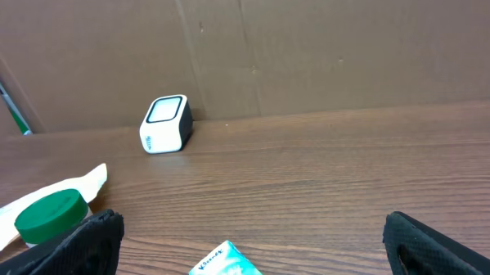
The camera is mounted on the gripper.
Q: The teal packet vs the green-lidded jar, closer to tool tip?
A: The teal packet is nearer.
